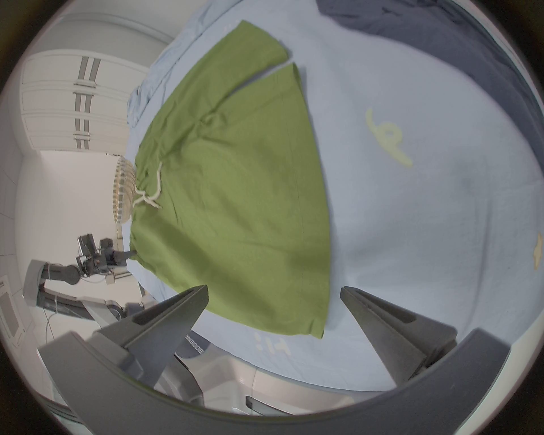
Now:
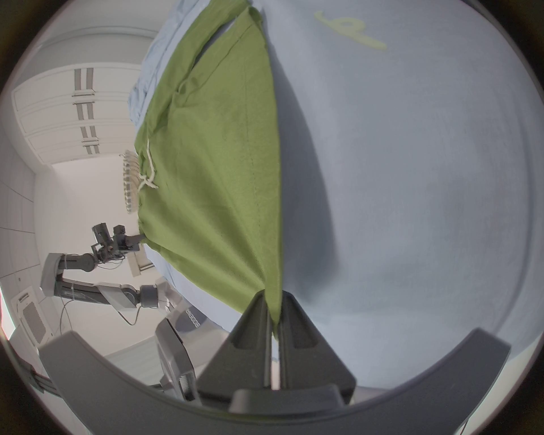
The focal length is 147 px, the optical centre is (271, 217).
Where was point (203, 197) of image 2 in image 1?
[236, 245]
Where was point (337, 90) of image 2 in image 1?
[374, 196]
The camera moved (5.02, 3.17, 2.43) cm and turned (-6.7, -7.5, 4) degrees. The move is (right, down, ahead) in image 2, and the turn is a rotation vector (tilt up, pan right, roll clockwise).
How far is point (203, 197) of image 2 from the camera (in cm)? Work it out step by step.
Match in image 1: (236, 245)
Lens distortion: small
With the camera's turn undone = (236, 245) rotated by (6.7, 7.5, -4) degrees = (258, 229)
Shift in x = 258 − 203 = 55 px
Pixels from centre = 258 − 271 = -13 px
Depth = (focal length × move right − pixels from centre × move ahead) / shift = (147 × 5.02 − (-13) × 2.43) / 55 = (737.94 − (-31.59)) / 55 = 769.53 / 55 = 14.0 cm
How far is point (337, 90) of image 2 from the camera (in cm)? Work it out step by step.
Match in image 1: (374, 196)
Lens distortion: too large to triangulate
Depth by eye ≈ 5.4 cm
